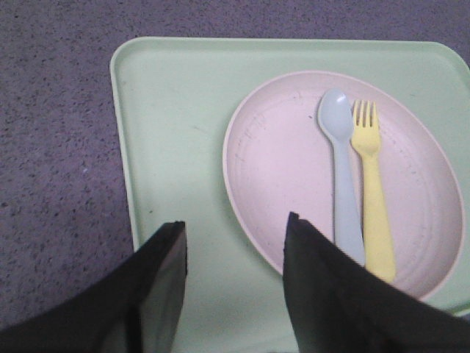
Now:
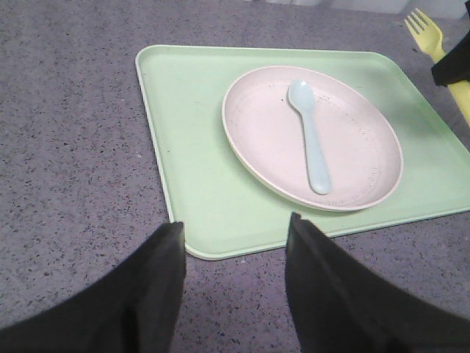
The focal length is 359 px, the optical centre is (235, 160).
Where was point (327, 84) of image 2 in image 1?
[371, 98]
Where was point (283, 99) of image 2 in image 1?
[311, 116]
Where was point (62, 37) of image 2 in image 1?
[10, 21]
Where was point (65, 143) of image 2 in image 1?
[4, 204]
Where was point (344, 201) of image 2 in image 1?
hidden
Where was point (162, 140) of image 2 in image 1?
[142, 193]
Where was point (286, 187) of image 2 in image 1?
hidden
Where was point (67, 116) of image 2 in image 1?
[10, 157]
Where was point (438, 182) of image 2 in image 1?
out of view
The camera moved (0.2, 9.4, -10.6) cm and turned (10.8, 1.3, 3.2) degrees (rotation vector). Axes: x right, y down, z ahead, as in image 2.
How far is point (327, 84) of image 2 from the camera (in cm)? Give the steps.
Match in image 1: (371, 98)
Lens distortion: small
Corrected for the turn = (371, 98) rotated by (-10.8, -1.3, -3.2) degrees = (358, 159)
Shift in y = 159 - 84 = 75 px
Pixels from centre = 159 - 160 = -1 px
Depth = (focal length · move down - pixels from centre · move ahead) / shift = (359 · 9.4 - (-1) · (-10.6)) / 75 = (3374.6 - 10.6) / 75 = 3364 / 75 = 44.9 cm
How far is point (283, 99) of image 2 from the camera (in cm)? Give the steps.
Match in image 1: (311, 116)
Lens distortion: small
Corrected for the turn = (311, 116) rotated by (-10.8, -1.3, -3.2) degrees = (301, 180)
Shift in y = 180 - 99 = 81 px
Pixels from centre = 180 - 160 = 20 px
Depth = (focal length · move down - pixels from centre · move ahead) / shift = (359 · 9.4 - 20 · (-10.6)) / 81 = (3374.6 - (-212)) / 81 = 3586.6 / 81 = 44.3 cm
